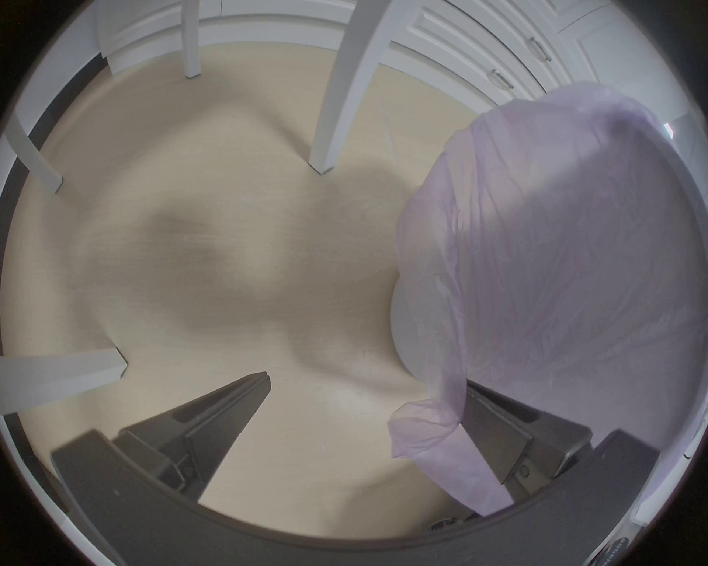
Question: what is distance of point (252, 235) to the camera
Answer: Approximately 17.8 cm.

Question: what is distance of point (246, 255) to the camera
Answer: Approximately 17.3 cm.

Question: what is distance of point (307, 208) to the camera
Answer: Approximately 20.4 cm.

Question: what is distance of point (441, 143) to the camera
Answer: Approximately 32.9 cm.

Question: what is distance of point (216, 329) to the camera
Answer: Approximately 15.2 cm.

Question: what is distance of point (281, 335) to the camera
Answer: Approximately 17.3 cm.

